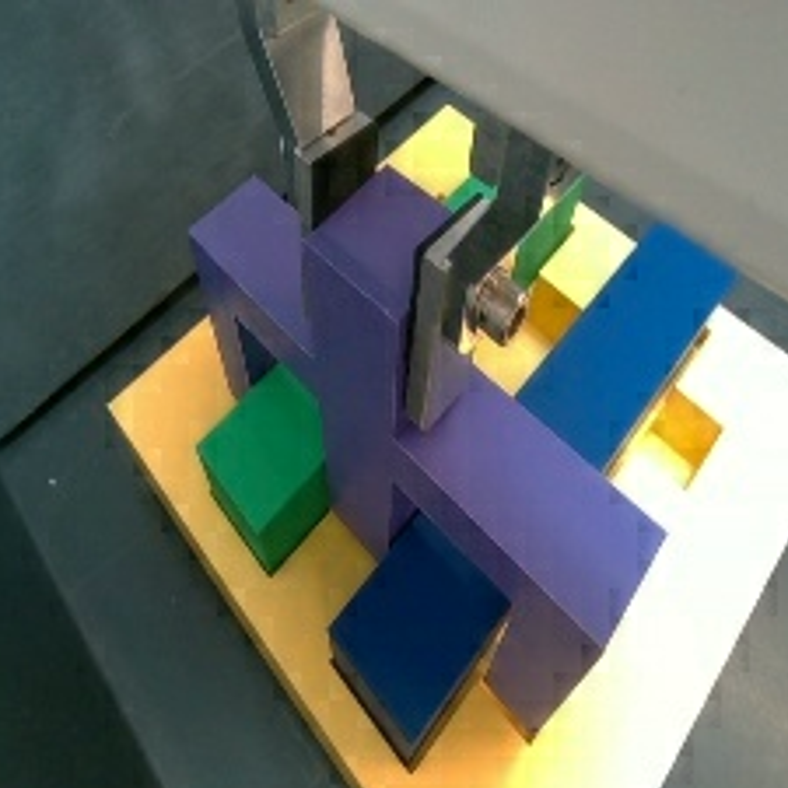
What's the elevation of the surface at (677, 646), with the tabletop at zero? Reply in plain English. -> Measured up from the tabletop, the surface at (677, 646) is at 5.3 cm.
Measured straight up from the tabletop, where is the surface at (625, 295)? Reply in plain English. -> The surface at (625, 295) is 8.1 cm above the tabletop.
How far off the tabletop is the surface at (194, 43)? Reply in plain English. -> The surface at (194, 43) is 7.2 cm above the tabletop.
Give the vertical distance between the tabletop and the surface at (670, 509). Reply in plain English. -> The surface at (670, 509) is 5.3 cm above the tabletop.
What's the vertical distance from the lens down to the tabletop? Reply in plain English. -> The lens's height over the tabletop is 24.8 cm.
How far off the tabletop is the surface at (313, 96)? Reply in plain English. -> The surface at (313, 96) is 17.4 cm above the tabletop.
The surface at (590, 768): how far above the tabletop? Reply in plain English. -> Relative to the tabletop, the height of the surface at (590, 768) is 5.2 cm.
